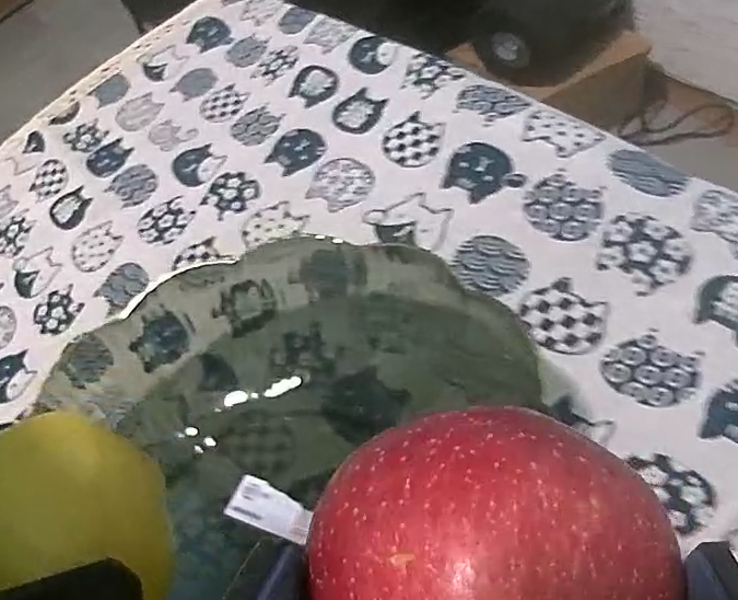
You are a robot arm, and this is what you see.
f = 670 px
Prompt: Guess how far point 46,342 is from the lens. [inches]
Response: The z-distance from the camera to point 46,342 is 15.0 inches.

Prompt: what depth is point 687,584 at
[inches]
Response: Point 687,584 is at a depth of 3.7 inches.

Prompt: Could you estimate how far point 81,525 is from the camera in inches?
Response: The range from the camera to point 81,525 is 5.8 inches.

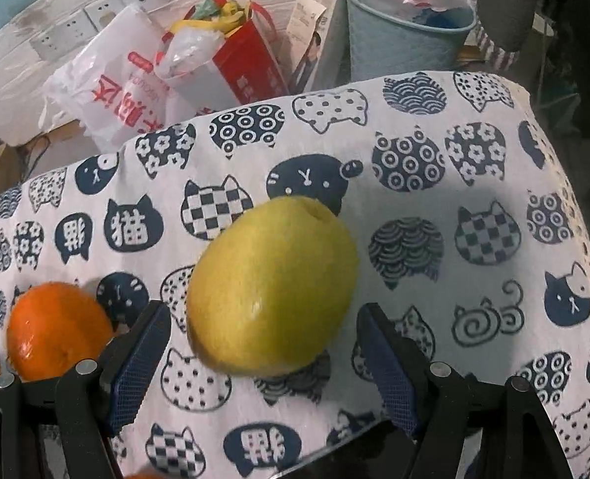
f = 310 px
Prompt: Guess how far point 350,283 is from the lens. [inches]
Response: The z-distance from the camera to point 350,283 is 4.1 inches.

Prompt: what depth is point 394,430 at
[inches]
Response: Point 394,430 is at a depth of 4.7 inches.

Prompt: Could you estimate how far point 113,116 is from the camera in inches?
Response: The range from the camera to point 113,116 is 18.9 inches.

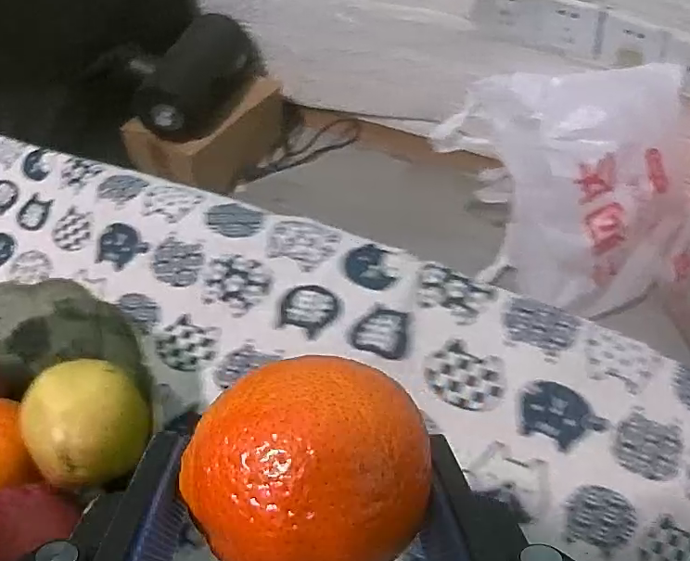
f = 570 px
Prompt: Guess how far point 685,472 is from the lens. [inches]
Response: The z-distance from the camera to point 685,472 is 9.8 inches.

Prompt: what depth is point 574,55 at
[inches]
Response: Point 574,55 is at a depth of 26.6 inches.

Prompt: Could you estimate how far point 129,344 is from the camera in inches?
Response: The range from the camera to point 129,344 is 11.2 inches.

